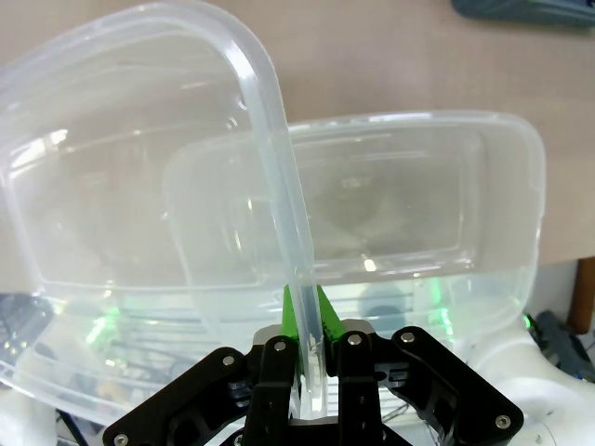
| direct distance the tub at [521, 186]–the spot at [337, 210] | 216 millimeters. |
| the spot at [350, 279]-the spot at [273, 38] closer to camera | The spot at [273, 38]. |
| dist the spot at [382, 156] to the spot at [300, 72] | 120 millimeters. |
